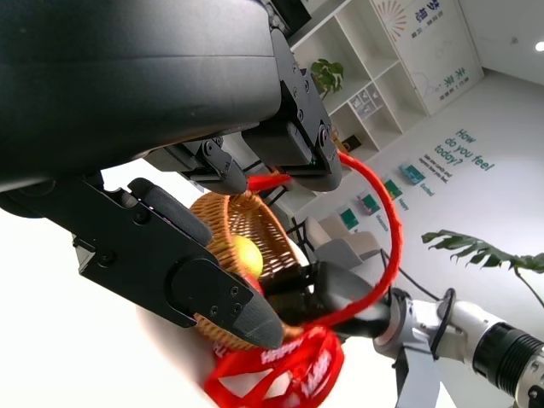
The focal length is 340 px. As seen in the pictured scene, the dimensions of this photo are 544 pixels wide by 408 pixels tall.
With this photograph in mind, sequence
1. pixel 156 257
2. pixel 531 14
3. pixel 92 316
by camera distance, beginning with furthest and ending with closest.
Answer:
pixel 531 14, pixel 92 316, pixel 156 257

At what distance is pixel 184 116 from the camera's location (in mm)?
71

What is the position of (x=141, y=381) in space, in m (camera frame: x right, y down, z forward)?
(-0.096, 0.130, 0.248)

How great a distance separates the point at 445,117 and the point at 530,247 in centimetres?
180.6

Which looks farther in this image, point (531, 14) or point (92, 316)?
point (531, 14)

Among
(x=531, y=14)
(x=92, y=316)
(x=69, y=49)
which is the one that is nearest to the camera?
(x=69, y=49)

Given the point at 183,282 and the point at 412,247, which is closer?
the point at 183,282

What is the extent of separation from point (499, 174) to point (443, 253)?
874 millimetres

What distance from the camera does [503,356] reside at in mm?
331

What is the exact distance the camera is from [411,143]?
3.808 m

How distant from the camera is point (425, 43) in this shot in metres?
3.445

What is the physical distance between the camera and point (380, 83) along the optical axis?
3.815 meters

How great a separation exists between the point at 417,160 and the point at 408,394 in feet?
12.083

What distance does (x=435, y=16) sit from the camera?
3320 mm

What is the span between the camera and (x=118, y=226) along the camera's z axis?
0.082 meters

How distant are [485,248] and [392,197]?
1.856 m

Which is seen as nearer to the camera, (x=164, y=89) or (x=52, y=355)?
(x=164, y=89)

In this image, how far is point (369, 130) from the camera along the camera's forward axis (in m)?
4.124

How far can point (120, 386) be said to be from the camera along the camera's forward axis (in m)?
0.232

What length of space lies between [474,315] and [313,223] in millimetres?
2864

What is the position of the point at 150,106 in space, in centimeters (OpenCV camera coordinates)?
(-2.3, -1.9, 6.5)

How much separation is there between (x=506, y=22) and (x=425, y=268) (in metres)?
2.302

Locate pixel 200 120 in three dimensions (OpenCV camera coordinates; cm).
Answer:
(-1.6, -1.8, 7.5)
